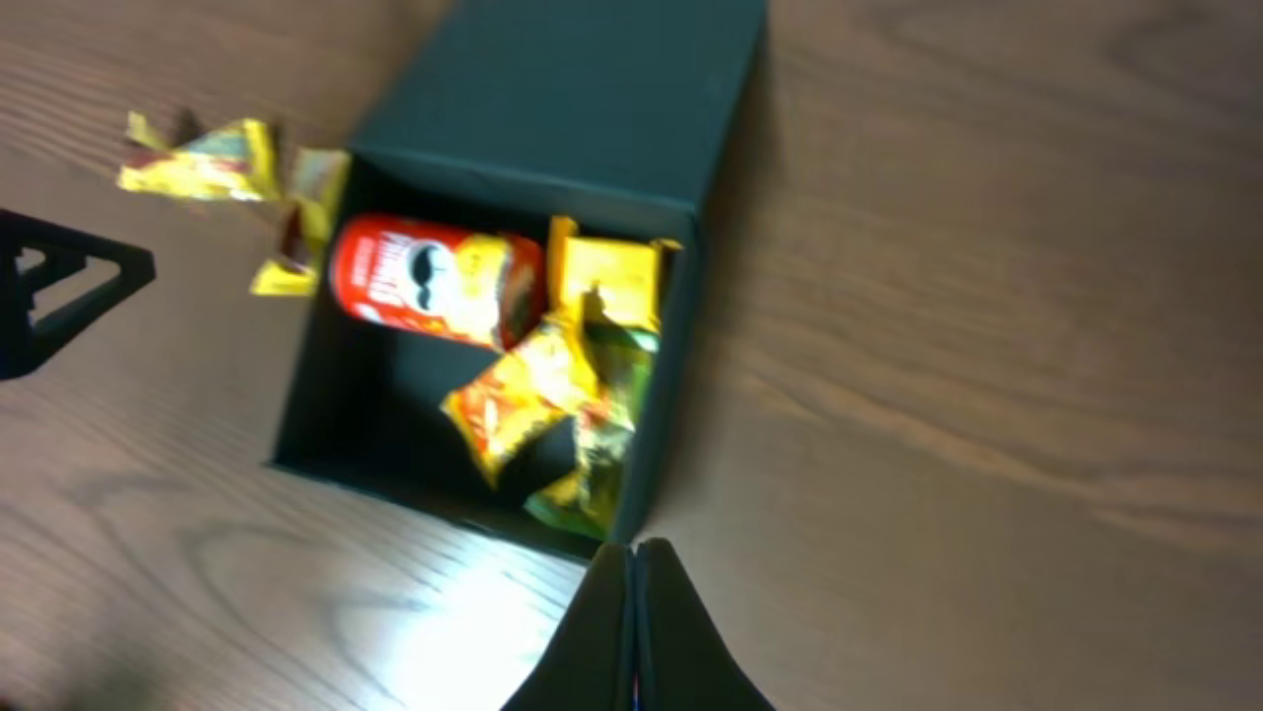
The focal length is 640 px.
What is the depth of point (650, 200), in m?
0.319
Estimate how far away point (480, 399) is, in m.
0.369
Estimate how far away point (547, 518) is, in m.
0.354
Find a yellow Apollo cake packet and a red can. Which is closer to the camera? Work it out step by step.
Yellow Apollo cake packet: at (212, 168), depth ≈ 42.6 cm
Red can: at (441, 279), depth ≈ 34.3 cm
Depths: 34.3 < 42.6
Closer to the camera: red can
